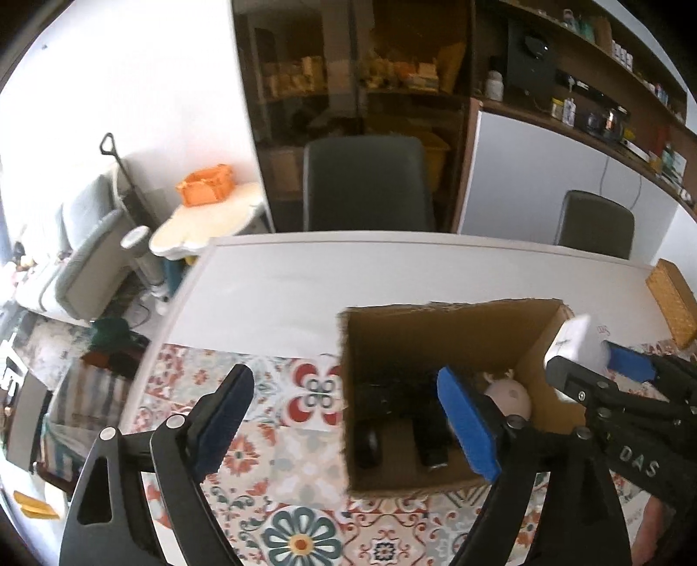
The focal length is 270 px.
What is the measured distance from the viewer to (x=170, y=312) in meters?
0.430

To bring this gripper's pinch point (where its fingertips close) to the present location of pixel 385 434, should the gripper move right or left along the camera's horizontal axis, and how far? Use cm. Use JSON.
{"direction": "right", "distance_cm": 4.6}

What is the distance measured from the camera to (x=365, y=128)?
88.7 cm

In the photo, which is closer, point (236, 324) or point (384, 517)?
point (384, 517)

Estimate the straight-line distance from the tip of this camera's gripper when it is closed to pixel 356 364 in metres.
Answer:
0.152

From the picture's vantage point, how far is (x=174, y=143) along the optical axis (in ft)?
3.848

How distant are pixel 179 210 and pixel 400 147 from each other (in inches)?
48.97

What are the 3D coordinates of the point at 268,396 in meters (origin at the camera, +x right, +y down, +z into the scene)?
(-0.102, 0.132, 0.324)

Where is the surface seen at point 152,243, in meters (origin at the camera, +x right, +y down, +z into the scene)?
(-0.967, -0.265, 1.067)

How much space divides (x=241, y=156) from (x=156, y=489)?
1.509 meters

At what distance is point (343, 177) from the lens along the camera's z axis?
74.8 centimetres

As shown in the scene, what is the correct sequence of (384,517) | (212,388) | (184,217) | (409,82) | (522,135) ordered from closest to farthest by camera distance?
(384,517), (212,388), (522,135), (409,82), (184,217)

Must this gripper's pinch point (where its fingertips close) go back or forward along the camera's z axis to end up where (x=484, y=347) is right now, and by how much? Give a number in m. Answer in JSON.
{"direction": "forward", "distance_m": 0.127}

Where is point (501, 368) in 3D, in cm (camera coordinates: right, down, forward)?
(20.1, 9.4, 29.6)

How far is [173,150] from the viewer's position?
120.6 centimetres

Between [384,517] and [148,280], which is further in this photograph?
[148,280]

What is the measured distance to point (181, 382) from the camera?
336 millimetres

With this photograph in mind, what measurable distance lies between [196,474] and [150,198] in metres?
2.076

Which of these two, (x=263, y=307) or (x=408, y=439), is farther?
(x=263, y=307)

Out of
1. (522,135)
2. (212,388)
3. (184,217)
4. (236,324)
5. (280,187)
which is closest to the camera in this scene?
(212,388)

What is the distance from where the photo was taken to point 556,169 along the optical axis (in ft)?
2.298

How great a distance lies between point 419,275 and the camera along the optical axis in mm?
453

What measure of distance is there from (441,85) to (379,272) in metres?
0.840

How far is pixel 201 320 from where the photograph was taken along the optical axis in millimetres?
415

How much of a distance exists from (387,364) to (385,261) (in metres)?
0.250

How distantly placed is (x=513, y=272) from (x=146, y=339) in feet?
2.560

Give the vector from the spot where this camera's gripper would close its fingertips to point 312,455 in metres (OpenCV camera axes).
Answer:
(-0.039, 0.151, 0.141)
